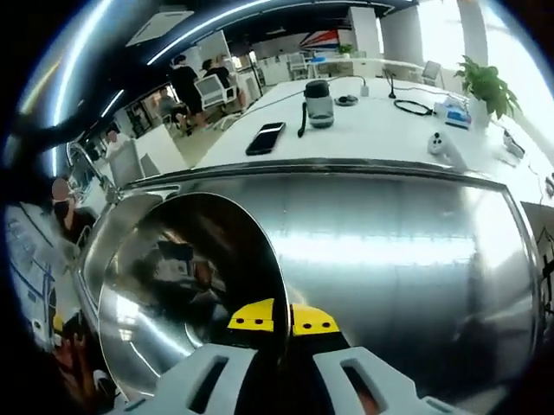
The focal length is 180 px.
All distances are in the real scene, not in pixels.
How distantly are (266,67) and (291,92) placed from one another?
4083mm

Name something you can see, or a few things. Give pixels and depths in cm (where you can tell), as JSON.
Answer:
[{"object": "black phone", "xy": [265, 137], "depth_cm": 47.2}, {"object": "green plant", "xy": [486, 86]}, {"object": "steel bowl", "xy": [182, 285], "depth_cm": 16.8}, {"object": "steel bench", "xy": [389, 251], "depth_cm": 17.1}]

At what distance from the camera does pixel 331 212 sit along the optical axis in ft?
0.726

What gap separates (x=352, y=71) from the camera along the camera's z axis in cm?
240.9

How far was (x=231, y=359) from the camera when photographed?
0.048 metres

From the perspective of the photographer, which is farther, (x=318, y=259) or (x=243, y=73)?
(x=243, y=73)

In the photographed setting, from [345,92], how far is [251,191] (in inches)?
28.32

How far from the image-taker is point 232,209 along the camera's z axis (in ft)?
0.457

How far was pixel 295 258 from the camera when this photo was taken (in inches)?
7.65

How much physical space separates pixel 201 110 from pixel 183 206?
354.2cm

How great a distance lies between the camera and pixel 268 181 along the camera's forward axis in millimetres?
288

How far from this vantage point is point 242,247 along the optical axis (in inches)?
5.87

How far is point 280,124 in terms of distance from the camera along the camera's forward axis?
508 mm

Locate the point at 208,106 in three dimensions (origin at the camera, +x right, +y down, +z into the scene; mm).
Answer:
(-1332, -1798, 2513)

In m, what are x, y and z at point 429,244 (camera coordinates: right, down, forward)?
(0.164, 0.036, 0.161)

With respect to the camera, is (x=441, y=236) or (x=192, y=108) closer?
(x=441, y=236)

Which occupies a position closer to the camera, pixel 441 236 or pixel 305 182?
pixel 441 236

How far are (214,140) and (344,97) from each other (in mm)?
2465
